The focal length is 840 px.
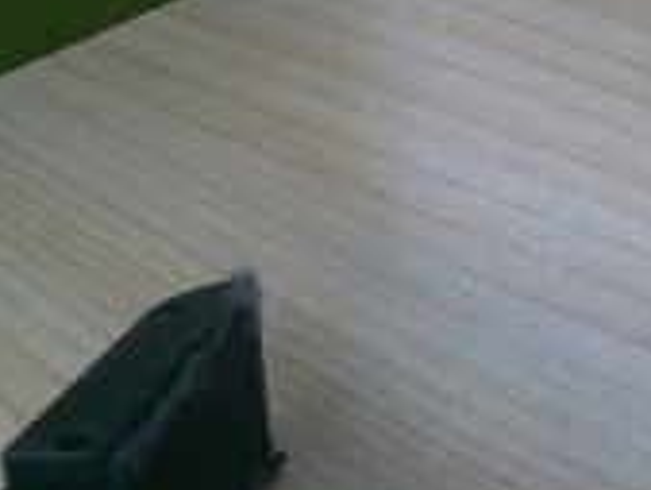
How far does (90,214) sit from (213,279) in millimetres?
32

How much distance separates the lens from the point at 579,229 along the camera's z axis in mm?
163

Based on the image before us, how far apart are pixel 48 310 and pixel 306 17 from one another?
0.290ft

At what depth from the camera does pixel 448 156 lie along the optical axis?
0.178 m

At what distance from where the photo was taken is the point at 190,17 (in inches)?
8.33

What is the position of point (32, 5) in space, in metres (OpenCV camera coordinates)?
(-0.062, -0.052, 0.199)

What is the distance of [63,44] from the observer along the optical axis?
212mm

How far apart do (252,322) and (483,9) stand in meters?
0.120

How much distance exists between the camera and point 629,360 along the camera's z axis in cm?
14.7

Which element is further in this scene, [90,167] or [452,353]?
[90,167]

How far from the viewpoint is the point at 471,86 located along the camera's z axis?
18.7 centimetres

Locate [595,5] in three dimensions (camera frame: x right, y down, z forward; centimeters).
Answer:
(6.4, -5.7, 19.3)

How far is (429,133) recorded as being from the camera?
18.2 centimetres

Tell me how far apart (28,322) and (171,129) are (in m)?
0.051

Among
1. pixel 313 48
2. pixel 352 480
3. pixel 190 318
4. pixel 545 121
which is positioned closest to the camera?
pixel 190 318

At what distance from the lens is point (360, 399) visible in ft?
0.507

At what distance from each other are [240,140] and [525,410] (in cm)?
8.7

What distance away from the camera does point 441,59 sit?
0.192 metres

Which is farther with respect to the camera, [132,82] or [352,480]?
[132,82]

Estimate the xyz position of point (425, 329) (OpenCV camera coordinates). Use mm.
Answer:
(19, 16, 159)

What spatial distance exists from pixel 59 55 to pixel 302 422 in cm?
11.0

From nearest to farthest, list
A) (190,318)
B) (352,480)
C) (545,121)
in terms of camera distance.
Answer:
(190,318) < (352,480) < (545,121)

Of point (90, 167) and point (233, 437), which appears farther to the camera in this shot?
point (90, 167)
